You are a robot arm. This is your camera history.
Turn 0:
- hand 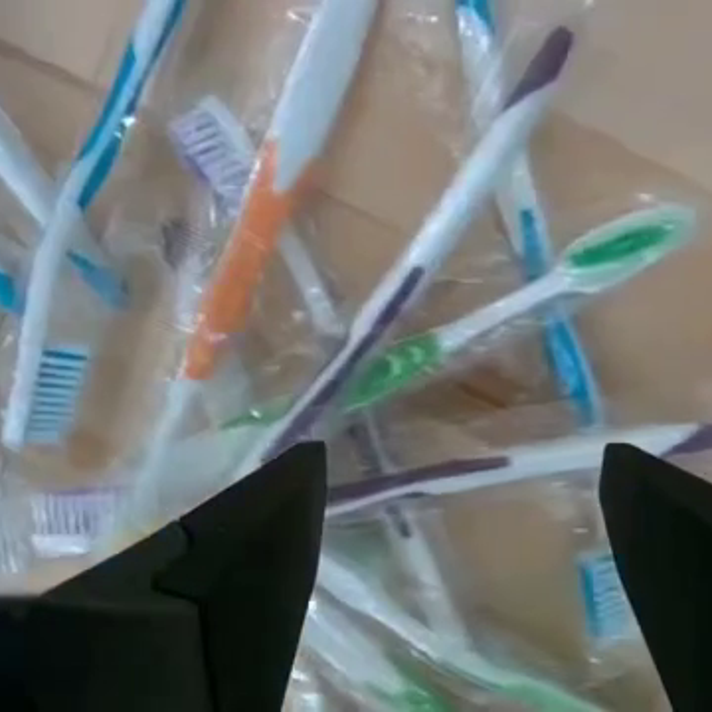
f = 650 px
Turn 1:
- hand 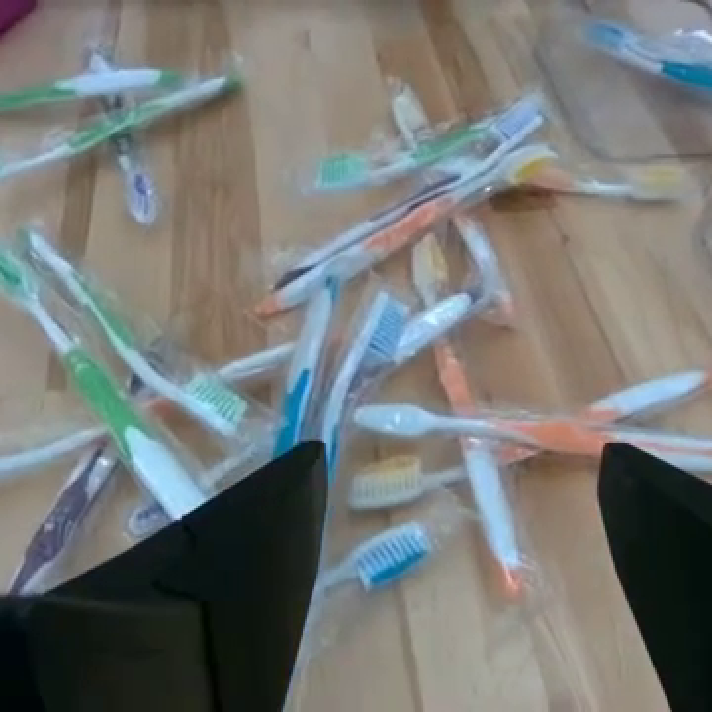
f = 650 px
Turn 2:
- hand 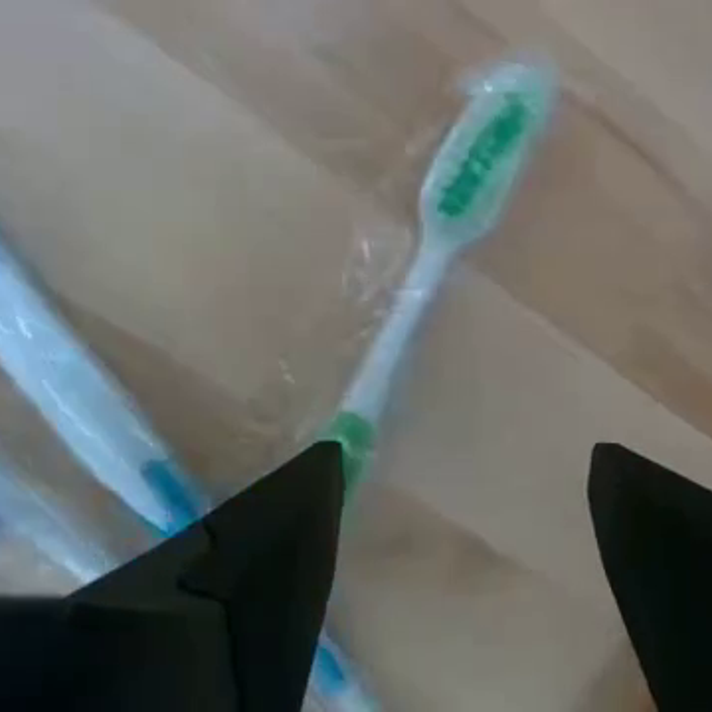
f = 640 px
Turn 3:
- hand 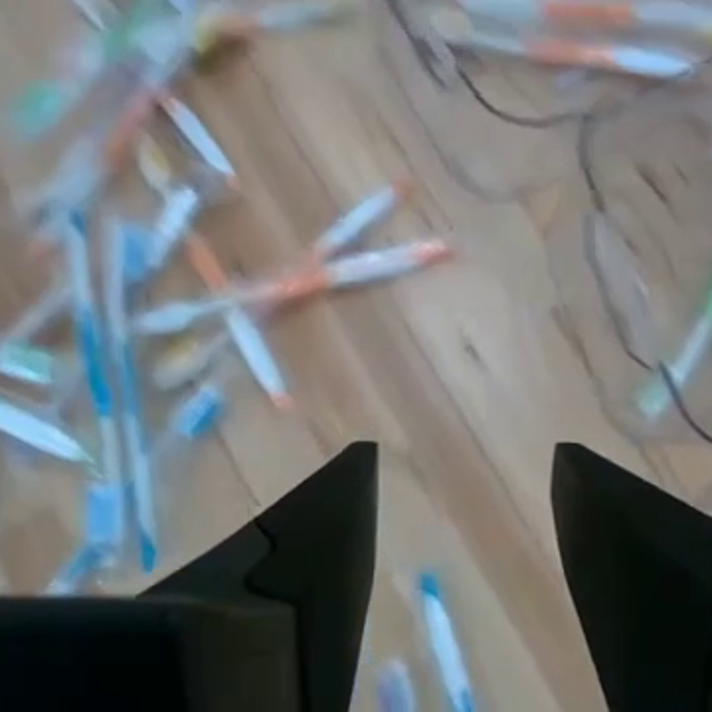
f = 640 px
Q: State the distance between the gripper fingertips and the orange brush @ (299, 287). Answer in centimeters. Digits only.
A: 26.9
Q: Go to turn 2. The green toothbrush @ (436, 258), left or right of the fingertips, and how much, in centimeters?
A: left 0.5
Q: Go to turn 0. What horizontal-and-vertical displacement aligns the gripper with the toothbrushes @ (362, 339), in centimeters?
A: left 2.1, up 0.2
